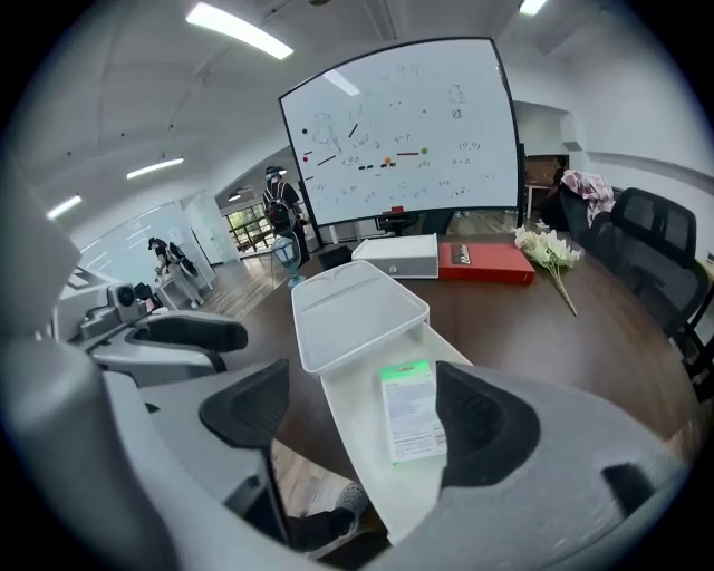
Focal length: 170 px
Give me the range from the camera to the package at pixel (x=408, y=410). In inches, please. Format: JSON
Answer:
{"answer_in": 6.5}
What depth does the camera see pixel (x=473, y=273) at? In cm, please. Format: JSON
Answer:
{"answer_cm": 38.1}
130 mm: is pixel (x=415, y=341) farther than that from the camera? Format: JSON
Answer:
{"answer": true}
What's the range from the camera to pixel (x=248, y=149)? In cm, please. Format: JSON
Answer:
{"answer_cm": 270.0}
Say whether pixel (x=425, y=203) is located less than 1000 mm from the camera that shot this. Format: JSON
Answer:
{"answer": true}
